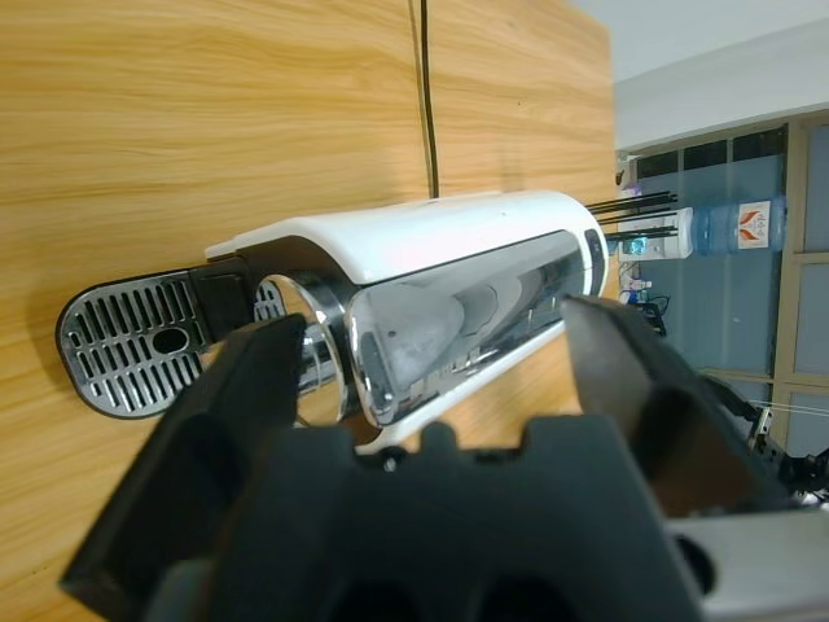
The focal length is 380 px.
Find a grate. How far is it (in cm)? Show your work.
Location: (131, 336)
Opposite edges: (119, 282), (151, 413)
Span in pixels = √((151 − 119)² + (413 − 282)²) = 135 px
Physical span ≈ 8.2 cm
Depth = focal length × physical span / span in pixels = 380 × 8.2 / 135 = 23.1 cm
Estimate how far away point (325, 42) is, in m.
0.329
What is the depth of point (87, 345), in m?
0.215
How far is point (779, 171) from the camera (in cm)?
189.8
